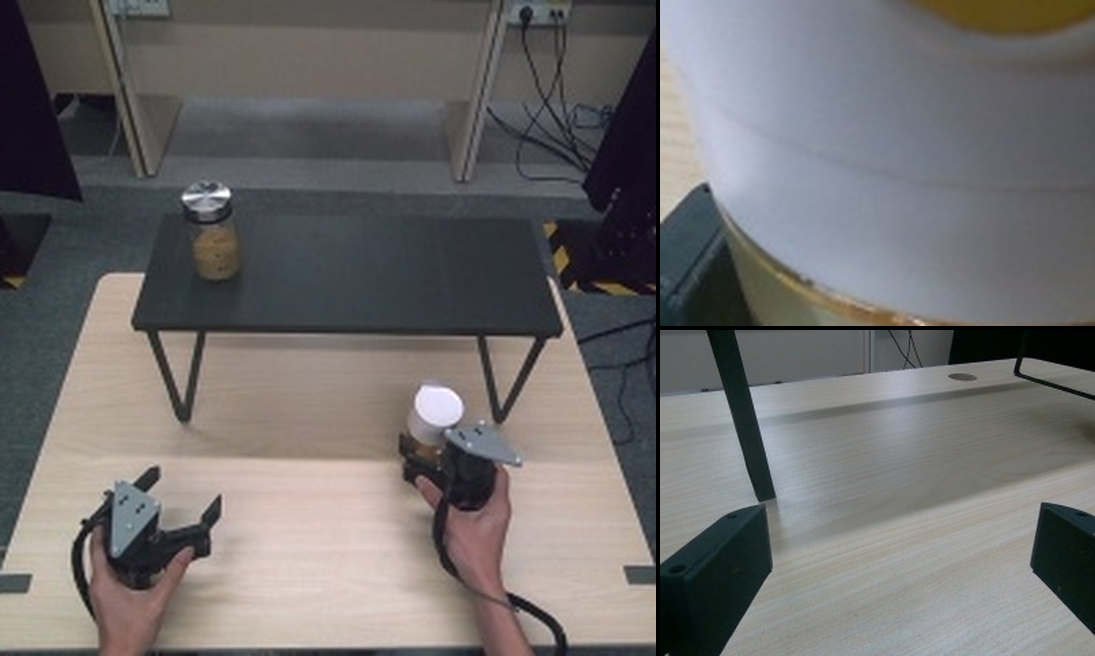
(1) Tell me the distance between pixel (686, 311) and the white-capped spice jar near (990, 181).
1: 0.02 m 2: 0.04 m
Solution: 2
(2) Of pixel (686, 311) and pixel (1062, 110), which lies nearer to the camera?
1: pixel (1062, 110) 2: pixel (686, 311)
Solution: 1
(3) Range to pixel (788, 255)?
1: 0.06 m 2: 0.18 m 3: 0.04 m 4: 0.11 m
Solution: 1
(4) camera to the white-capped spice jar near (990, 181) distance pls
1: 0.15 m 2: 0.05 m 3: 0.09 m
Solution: 2
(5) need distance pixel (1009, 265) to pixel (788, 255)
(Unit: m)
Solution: 0.02 m.
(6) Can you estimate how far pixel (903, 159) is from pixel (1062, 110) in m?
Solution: 0.01 m.
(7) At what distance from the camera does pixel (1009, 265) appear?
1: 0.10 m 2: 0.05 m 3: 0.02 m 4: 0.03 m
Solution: 2
